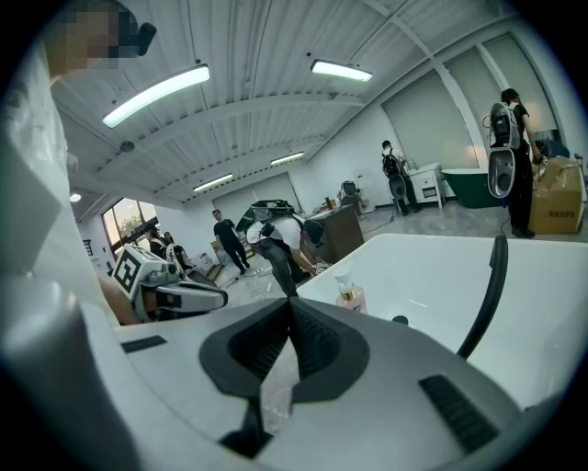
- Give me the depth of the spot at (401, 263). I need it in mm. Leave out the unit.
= 784
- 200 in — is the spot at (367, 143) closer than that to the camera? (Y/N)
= Y
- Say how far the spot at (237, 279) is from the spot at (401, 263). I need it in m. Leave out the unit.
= 3.057
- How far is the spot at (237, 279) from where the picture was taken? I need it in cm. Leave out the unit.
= 293.4
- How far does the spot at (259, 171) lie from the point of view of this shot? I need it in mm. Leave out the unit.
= 4487
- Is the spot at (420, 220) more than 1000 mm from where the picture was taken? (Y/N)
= Y
